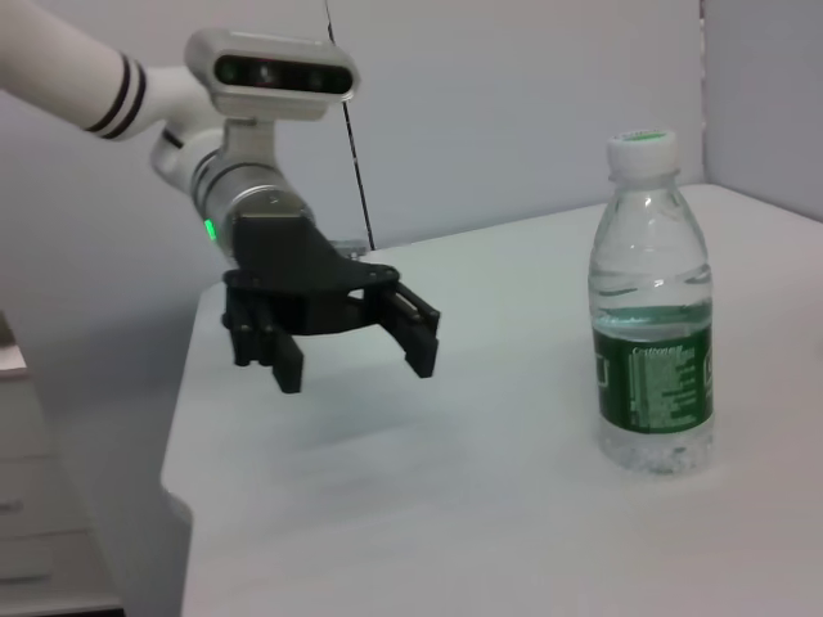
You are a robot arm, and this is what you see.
the bottle breadth ... 6 cm.
the bottle length estimate ... 18 cm.
